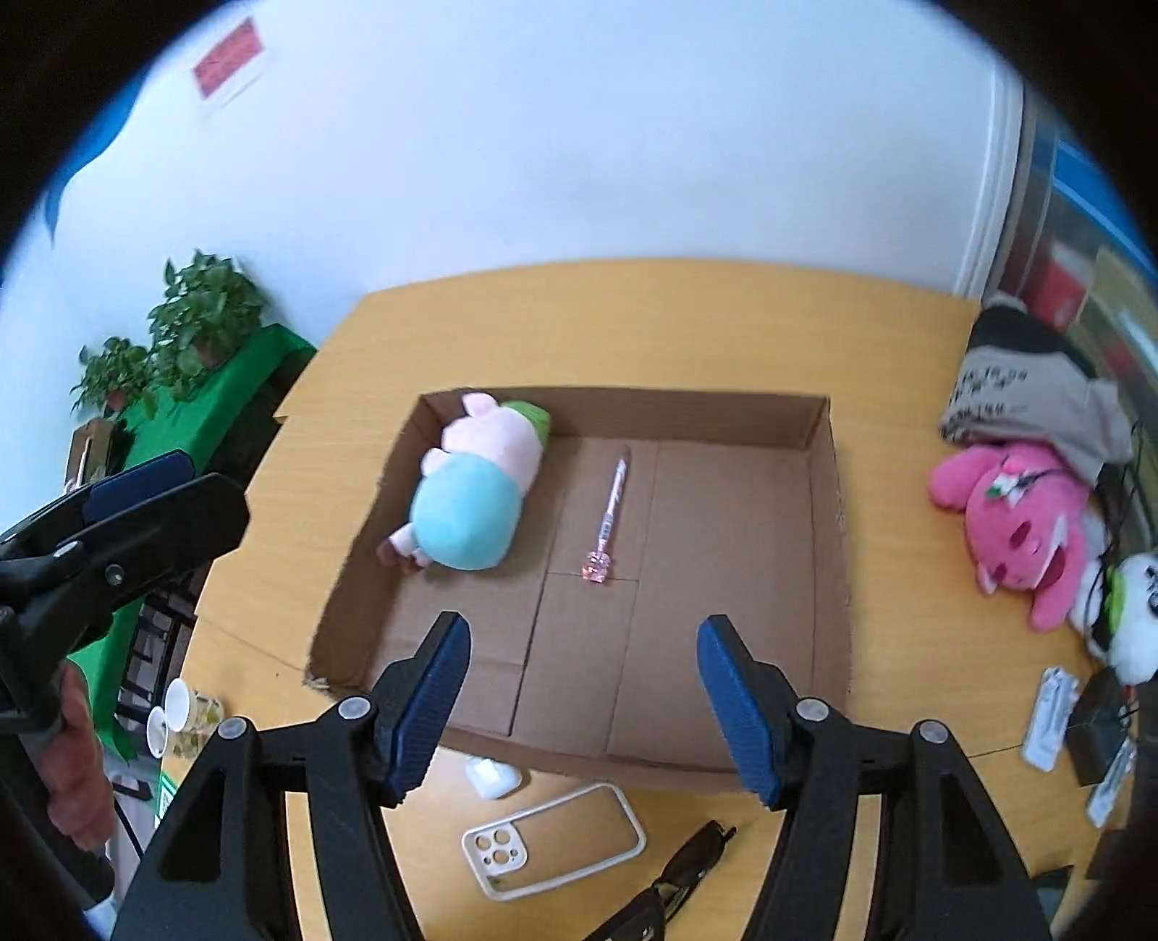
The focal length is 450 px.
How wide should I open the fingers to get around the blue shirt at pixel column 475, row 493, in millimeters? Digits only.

96

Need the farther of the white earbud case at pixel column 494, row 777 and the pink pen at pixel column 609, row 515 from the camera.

pink pen

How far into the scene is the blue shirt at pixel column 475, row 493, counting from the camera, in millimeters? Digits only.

382

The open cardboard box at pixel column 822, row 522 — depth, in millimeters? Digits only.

357

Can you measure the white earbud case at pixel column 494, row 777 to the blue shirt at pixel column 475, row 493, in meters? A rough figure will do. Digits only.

0.25

